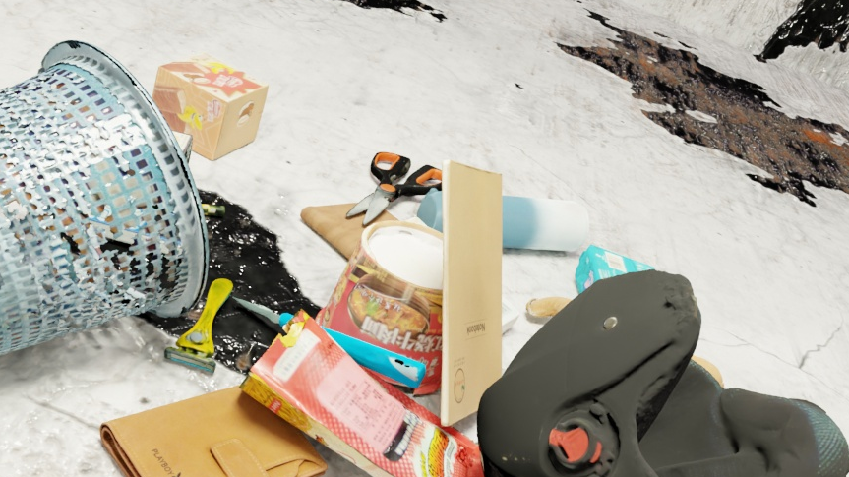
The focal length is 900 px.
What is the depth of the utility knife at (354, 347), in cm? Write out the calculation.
Opposite edges: (235, 302), (425, 374)
Physical size across the line of sight ≈ 17.4 cm
Size in the image = √((425 - 235)² + (374 - 302)²) = 203 px
Depth = focal length × physical size / size in the image = 900 × 17.4 / 203 = 77.1 cm
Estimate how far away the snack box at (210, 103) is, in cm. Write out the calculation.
Opposite edges: (152, 96), (266, 96)
Physical size across the line of sight ≈ 13.3 cm
Size in the image = 266 - 152 = 114 px
Depth = focal length × physical size / size in the image = 900 × 13.3 / 114 = 105.0 cm
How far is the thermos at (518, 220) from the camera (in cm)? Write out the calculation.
Opposite edges: (417, 214), (589, 229)
Physical size across the line of sight ≈ 20.5 cm
Size in the image = √((589 - 417)² + (229 - 214)²) = 173 px
Depth = focal length × physical size / size in the image = 900 × 20.5 / 173 = 106.6 cm
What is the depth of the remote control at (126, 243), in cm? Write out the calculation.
Opposite edges: (98, 223), (220, 206)
Physical size across the line of sight ≈ 11.6 cm
Size in the image = √((220 - 98)² + (223 - 206)²) = 123 px
Depth = focal length × physical size / size in the image = 900 × 11.6 / 123 = 84.9 cm
